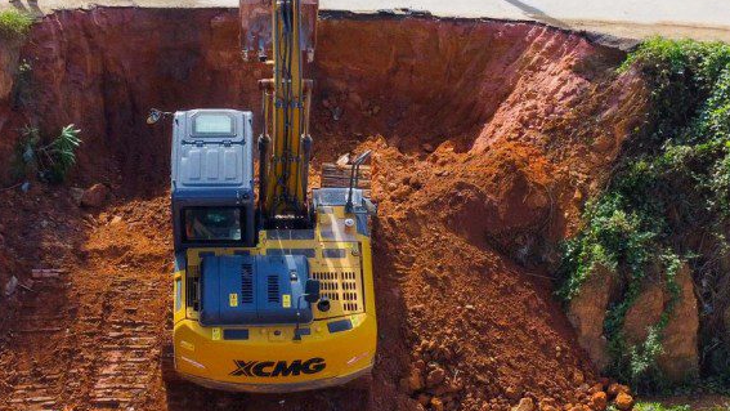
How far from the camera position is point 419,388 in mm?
14085

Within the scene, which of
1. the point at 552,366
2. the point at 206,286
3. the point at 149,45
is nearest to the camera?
the point at 206,286

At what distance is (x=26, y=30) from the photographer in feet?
52.7

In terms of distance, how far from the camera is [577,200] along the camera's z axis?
1573cm

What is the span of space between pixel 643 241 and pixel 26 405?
7976 millimetres

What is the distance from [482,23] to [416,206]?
3.32 m

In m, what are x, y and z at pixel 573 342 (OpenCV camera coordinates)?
(2.73, 1.78, 15.30)

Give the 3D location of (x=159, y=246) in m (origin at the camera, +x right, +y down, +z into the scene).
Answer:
(-2.66, 0.53, 15.13)

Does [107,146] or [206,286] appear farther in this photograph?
[107,146]

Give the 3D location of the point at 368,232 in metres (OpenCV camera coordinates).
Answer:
(0.05, 0.31, 13.58)

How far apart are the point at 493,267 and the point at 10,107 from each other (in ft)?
22.5

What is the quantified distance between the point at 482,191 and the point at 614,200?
1770mm

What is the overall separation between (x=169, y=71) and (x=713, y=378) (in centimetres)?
897

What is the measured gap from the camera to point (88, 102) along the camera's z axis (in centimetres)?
1695

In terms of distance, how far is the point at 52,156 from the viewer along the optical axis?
53.1ft

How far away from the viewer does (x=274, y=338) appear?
11.8 m

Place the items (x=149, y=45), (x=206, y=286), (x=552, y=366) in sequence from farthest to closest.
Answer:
(x=149, y=45)
(x=552, y=366)
(x=206, y=286)

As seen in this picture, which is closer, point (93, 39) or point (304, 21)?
point (304, 21)

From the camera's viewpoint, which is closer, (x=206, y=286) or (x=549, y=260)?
(x=206, y=286)

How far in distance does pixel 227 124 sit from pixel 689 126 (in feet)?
22.3

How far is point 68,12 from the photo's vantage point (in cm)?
1692

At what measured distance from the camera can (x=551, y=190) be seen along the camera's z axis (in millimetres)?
15798

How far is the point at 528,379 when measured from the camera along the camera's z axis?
1460 cm
